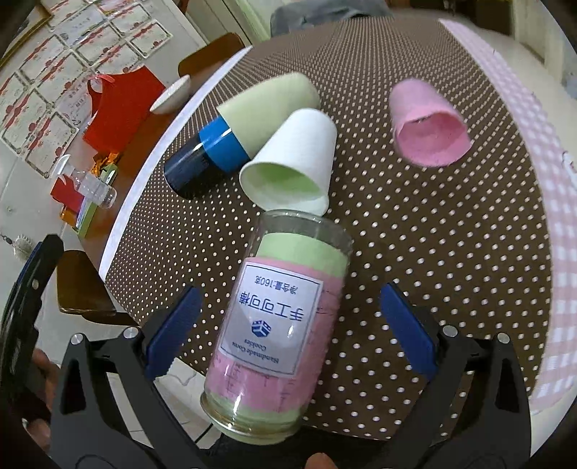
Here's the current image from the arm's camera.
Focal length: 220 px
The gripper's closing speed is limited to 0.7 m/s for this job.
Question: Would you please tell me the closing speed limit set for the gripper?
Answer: The gripper's closing speed limit is 0.7 m/s.

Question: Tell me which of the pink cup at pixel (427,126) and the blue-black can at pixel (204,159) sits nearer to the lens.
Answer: the pink cup

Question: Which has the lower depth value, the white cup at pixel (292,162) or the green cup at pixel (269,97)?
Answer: the white cup

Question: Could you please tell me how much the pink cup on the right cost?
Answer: I'm sorry, but the price of that cup can't be told from a photo.

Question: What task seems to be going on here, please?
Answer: Picking up or sorting cups

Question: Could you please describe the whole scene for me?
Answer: A black gripper with blue pads is at a table covered with a brown cloth with pale dots. Several cups in different colours lie on their sides on the cloth, and a clear container with pink and green inside is near the gripper. Chairs and a side surface with a red bag can be seen around the table.

